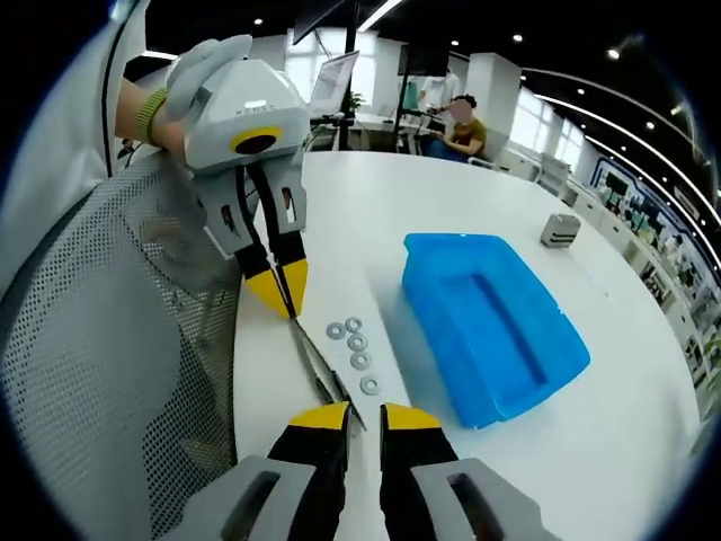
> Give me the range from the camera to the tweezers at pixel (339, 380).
It's about 15.7 centimeters away.
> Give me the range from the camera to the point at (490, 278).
It's about 23.5 centimeters away.
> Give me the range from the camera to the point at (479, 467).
It's about 4.8 centimeters away.
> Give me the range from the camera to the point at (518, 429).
It's about 13.3 centimeters away.
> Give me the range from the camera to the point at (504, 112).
It's about 241.5 centimeters away.
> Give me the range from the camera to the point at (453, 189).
It's about 47.9 centimeters away.
